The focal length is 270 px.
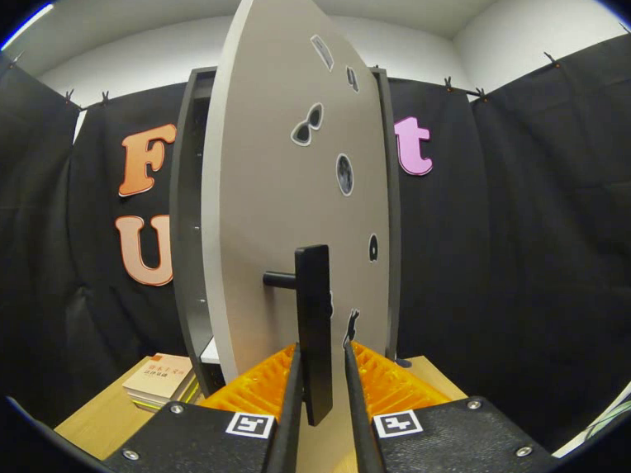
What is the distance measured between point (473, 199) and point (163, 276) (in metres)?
1.229

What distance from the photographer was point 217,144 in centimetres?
12.6

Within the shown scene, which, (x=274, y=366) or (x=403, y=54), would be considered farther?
(x=403, y=54)

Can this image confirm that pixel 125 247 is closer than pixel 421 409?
No

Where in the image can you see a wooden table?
(97, 428)

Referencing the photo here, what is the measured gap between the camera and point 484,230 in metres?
0.960

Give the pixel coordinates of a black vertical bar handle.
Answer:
(315, 319)

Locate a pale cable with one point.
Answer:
(618,411)

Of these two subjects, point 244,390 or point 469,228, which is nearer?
point 244,390

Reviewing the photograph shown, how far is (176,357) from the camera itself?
0.686 meters

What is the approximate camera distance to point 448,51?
118.5cm

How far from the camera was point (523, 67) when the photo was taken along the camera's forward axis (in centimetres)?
81.1

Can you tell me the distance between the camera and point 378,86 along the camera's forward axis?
1.335 feet

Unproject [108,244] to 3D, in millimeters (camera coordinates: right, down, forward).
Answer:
(-813, 41, 837)

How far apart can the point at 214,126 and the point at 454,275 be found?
1062mm

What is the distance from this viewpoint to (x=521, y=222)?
2.762ft

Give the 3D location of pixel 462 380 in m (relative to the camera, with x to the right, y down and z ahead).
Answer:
(0.687, 0.795, 0.970)

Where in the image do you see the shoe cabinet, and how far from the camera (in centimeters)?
(189, 253), 44.3 centimeters

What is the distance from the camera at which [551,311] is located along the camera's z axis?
0.678 metres

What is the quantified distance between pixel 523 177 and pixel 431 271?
0.581 m

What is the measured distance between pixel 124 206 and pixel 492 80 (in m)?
1.981

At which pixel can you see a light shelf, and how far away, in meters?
(211, 352), 0.436 meters
